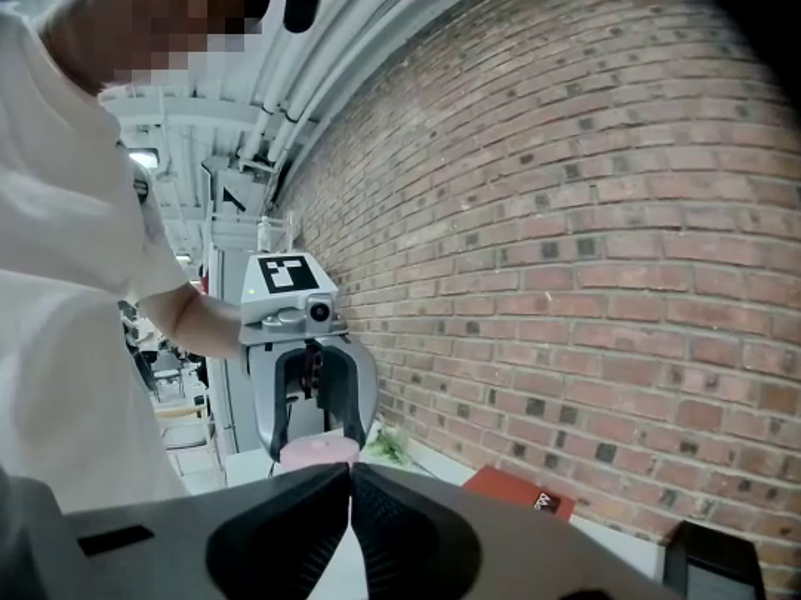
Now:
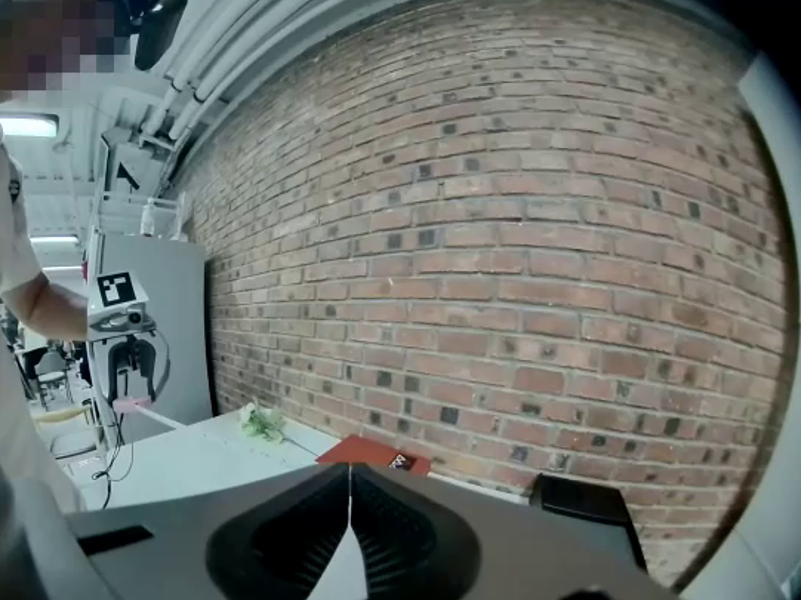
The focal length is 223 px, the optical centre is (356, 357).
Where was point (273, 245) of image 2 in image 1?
[398, 257]
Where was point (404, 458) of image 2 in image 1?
[549, 498]
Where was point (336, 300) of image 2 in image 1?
[480, 315]
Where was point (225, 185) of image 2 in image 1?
[335, 200]
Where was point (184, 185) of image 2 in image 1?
[288, 205]
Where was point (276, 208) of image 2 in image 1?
[398, 218]
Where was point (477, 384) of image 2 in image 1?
[640, 418]
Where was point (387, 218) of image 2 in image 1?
[537, 224]
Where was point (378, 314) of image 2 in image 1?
[532, 333]
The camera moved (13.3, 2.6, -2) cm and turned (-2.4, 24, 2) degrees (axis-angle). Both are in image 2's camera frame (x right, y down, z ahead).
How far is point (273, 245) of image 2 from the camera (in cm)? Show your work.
Same point in image 1: (398, 257)
Lens distortion: too large to triangulate
Depth ≈ 76.4 cm
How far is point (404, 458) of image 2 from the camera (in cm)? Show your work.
Same point in image 1: (549, 498)
Lens distortion: too large to triangulate
Depth ≈ 54.4 cm
